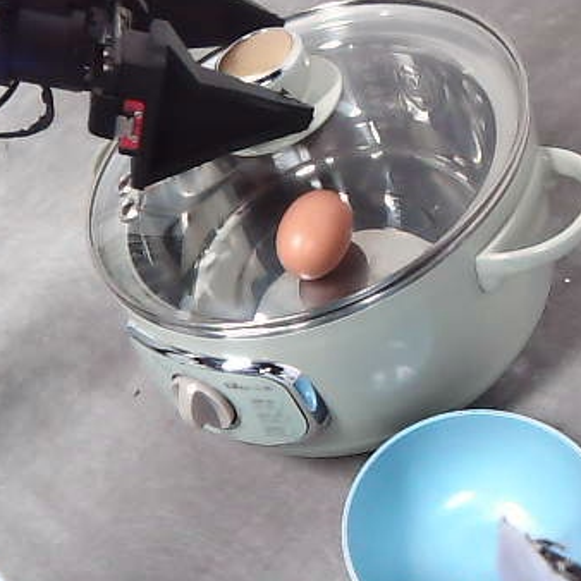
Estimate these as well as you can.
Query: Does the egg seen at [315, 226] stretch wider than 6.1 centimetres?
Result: no
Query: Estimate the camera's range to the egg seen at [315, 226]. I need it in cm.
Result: Approximately 45.0 centimetres.
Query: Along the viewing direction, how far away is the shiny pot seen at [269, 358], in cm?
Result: Approximately 36.8 centimetres.
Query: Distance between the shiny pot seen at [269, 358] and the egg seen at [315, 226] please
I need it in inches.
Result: 4.7 inches
